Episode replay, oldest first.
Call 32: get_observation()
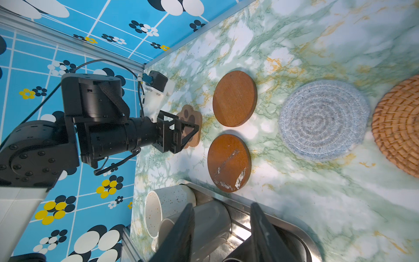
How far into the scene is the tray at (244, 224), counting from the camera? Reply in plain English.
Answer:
The scene depth at the tray at (244, 224) is 273 millimeters.
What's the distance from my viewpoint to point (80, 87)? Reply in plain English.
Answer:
The camera sees point (80, 87) at a depth of 204 millimeters.
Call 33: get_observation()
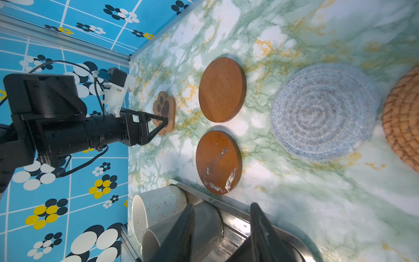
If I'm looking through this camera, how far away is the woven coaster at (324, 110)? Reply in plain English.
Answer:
The woven coaster at (324, 110) has a depth from the camera of 165 millimeters.
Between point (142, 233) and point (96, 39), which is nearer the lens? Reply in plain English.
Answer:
Out of point (96, 39) and point (142, 233), closest to the camera is point (142, 233).
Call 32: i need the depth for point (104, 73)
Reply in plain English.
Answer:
The camera is separated from point (104, 73) by 639 millimeters.
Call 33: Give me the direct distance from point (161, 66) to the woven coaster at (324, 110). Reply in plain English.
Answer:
The Euclidean distance from point (161, 66) to the woven coaster at (324, 110) measures 427 millimeters.
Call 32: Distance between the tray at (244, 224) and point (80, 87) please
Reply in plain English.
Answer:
The tray at (244, 224) and point (80, 87) sit about 336 millimeters from each other.
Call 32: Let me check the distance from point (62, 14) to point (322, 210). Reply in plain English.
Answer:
Taking depth into account, point (62, 14) and point (322, 210) are 792 millimeters apart.
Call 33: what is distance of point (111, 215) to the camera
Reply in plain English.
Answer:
The distance between the lens and point (111, 215) is 664 millimeters.
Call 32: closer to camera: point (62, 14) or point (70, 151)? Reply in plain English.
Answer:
Comparing point (62, 14) and point (70, 151), the smaller distance from the camera belongs to point (70, 151).
